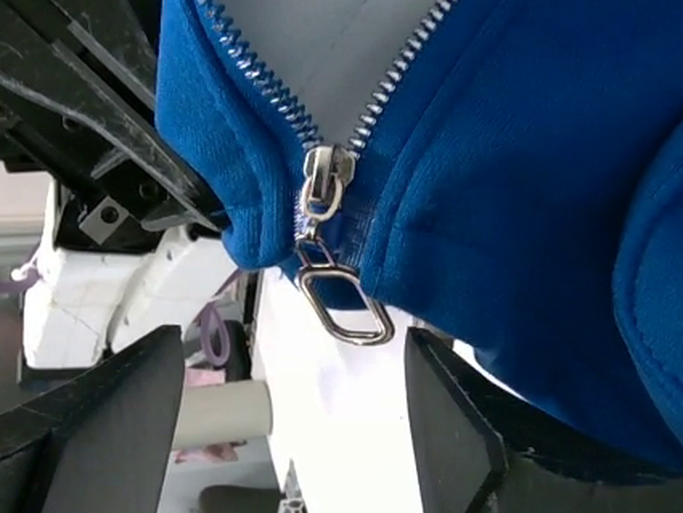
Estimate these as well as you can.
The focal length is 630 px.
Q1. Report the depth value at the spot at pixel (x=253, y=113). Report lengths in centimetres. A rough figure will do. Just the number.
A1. 11

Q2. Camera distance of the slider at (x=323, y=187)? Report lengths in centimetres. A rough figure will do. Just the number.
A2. 11

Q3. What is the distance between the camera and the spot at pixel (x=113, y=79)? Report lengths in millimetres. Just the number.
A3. 156

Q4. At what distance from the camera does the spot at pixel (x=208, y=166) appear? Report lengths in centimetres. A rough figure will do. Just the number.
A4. 13

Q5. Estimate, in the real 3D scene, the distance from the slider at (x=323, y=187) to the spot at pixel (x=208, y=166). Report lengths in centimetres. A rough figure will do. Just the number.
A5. 3

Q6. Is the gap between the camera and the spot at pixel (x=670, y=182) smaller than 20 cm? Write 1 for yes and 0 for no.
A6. 1

